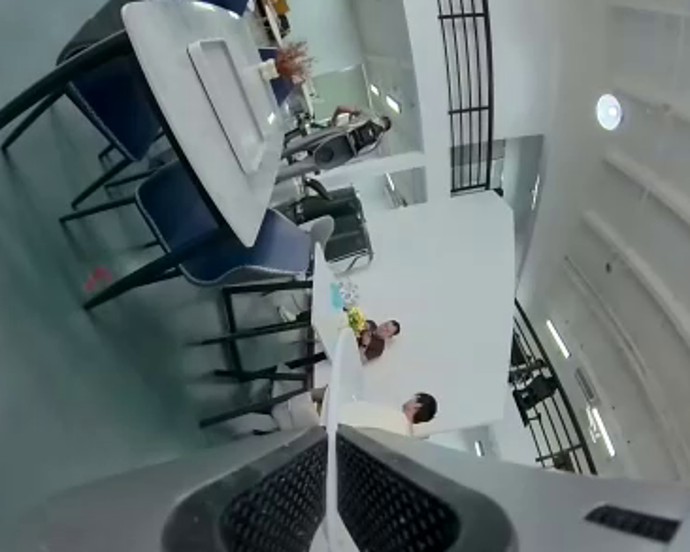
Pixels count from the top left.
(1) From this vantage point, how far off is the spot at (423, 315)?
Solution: 3.5 m
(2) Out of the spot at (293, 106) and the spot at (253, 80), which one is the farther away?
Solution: the spot at (293, 106)
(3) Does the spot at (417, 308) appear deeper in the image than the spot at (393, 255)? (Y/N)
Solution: N
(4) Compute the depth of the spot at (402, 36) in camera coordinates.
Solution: 3.7 m
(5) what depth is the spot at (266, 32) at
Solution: 4.5 m
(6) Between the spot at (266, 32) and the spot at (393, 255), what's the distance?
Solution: 5.0 m
